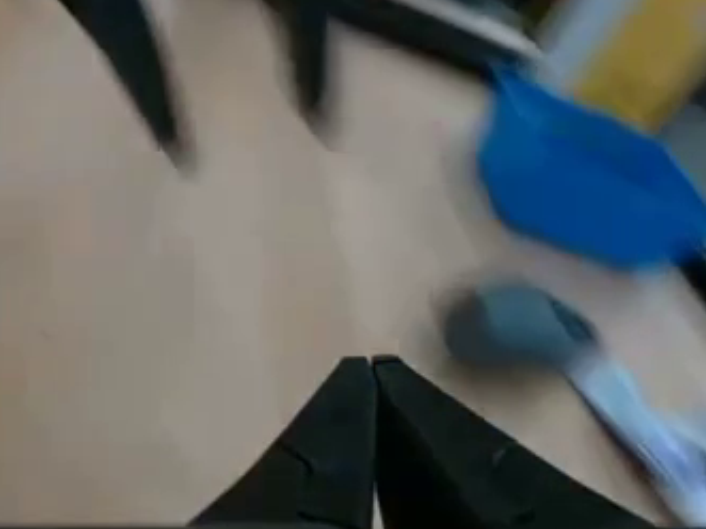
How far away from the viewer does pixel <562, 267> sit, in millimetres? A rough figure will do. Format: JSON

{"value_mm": 447}

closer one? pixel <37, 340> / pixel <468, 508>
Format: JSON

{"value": "pixel <468, 508>"}

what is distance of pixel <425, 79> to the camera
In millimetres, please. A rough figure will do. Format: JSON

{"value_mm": 560}

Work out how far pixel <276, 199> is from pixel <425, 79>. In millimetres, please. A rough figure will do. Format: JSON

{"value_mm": 257}

